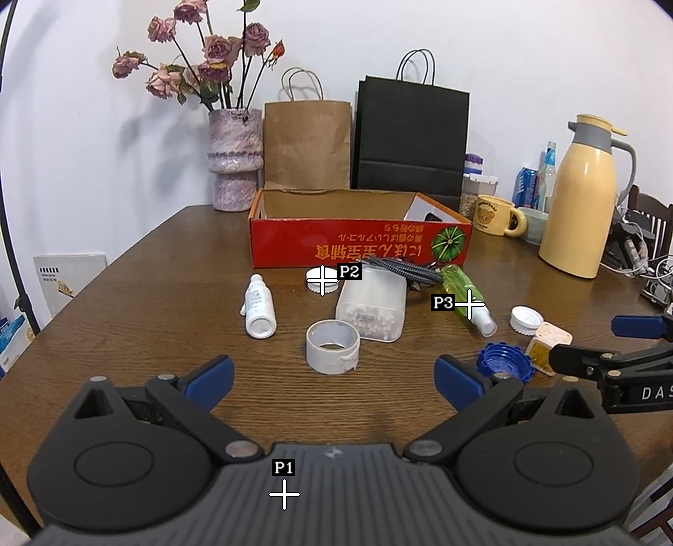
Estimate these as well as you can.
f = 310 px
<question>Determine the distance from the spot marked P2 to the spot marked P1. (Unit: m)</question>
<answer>0.324 m</answer>
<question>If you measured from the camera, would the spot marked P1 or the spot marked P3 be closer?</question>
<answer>the spot marked P1</answer>
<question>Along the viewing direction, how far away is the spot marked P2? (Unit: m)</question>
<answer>0.367 m</answer>
